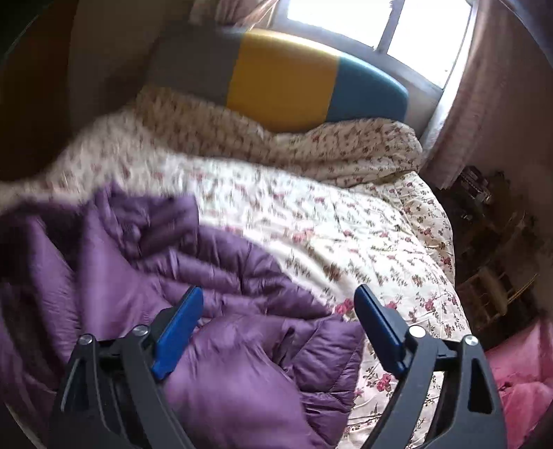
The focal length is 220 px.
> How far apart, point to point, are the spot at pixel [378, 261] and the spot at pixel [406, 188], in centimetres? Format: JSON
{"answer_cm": 54.2}
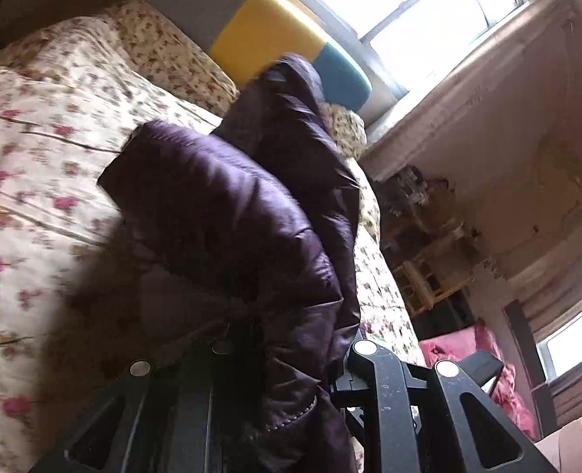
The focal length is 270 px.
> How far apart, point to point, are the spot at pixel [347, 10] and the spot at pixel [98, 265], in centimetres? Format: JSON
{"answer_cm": 153.0}
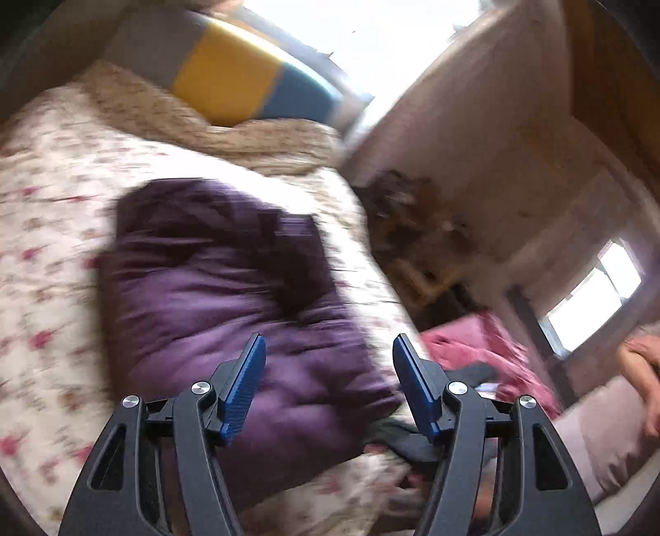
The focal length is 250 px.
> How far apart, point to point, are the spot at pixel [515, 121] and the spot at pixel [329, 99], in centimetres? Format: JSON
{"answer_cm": 203.8}
